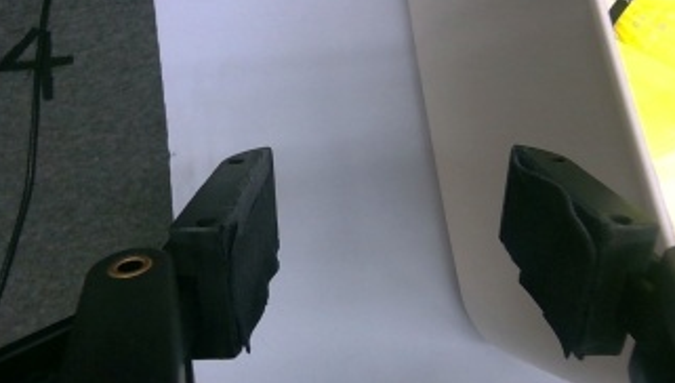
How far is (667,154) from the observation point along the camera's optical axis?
23.5cm

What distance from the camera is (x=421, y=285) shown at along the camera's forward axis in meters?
0.220

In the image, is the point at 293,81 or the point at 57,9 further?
the point at 57,9

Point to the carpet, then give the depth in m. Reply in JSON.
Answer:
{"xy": [28, 137], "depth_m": 0.873}

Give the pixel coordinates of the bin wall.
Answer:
(503, 85)

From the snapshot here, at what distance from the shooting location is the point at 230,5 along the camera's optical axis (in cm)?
24.5

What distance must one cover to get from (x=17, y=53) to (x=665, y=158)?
1.064 m

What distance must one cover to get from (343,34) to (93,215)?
0.760m

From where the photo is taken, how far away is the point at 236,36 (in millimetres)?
241

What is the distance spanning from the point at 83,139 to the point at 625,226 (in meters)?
0.965

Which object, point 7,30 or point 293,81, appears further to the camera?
point 7,30

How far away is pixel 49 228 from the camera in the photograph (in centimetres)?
84.1

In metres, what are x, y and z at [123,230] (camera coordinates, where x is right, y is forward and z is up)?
(-0.388, 0.843, -0.071)

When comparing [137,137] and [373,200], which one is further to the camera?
[137,137]

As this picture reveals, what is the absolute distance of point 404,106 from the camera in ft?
0.784

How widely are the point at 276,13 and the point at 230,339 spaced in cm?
20.5

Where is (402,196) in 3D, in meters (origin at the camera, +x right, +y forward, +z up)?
(0.033, 0.229, -0.003)

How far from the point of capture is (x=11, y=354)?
0.068m

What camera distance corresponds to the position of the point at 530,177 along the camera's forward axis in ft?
0.305
